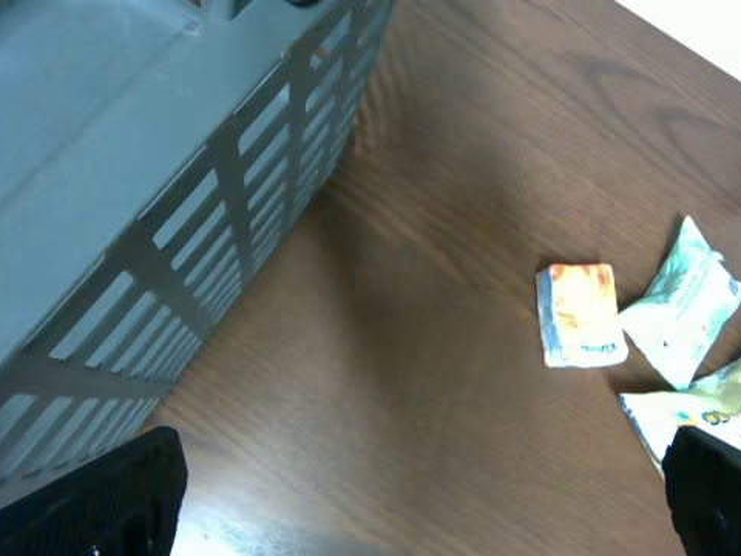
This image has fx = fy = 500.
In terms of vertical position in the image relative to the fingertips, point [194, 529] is further down.
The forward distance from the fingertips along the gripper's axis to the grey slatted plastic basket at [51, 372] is 2.3cm.
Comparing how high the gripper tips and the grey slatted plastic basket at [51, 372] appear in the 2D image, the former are lower.
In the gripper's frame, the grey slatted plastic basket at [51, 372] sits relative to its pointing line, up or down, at 0.2cm up.
